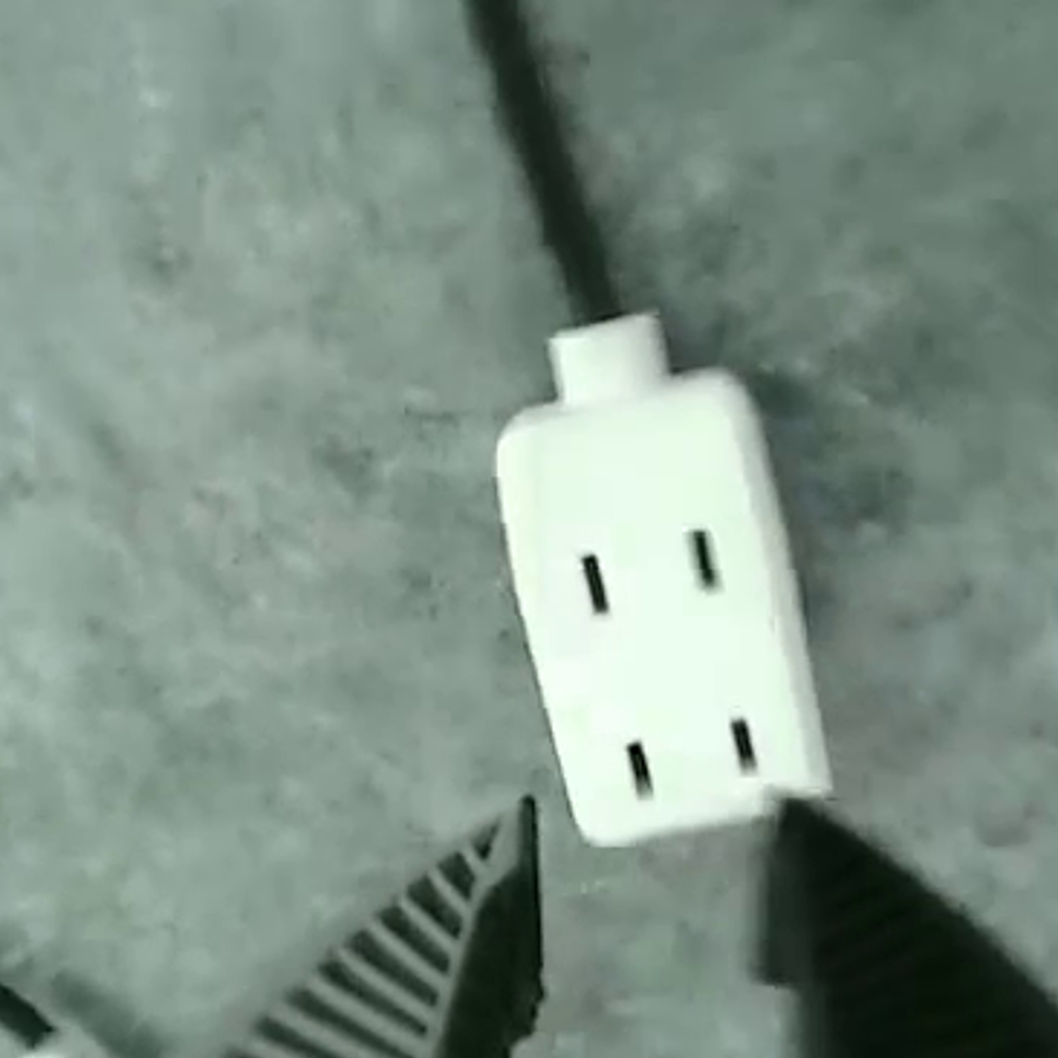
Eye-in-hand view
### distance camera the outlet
13.7 cm.

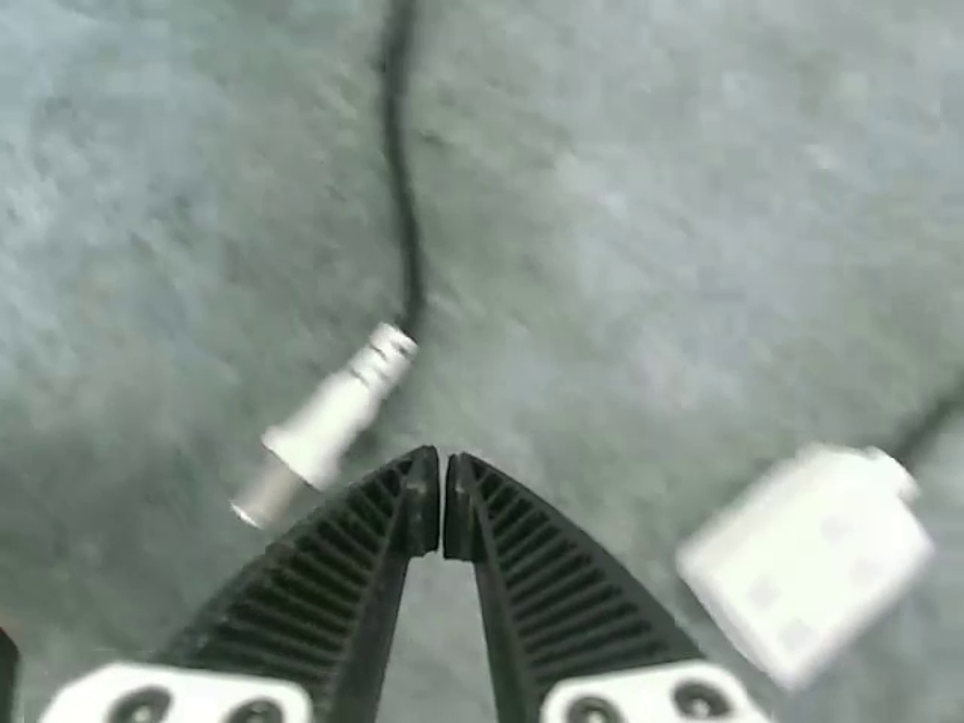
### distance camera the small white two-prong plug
16.8 cm.

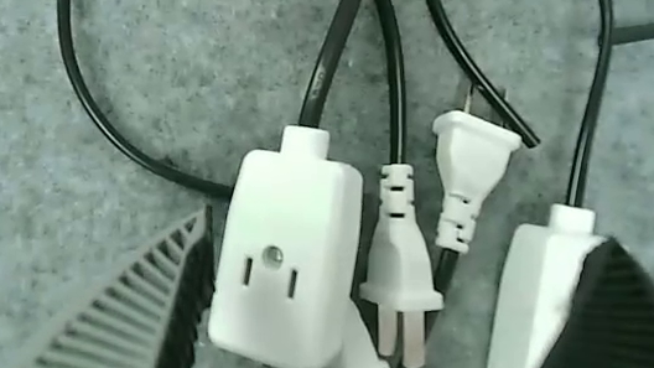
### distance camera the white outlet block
12.0 cm.

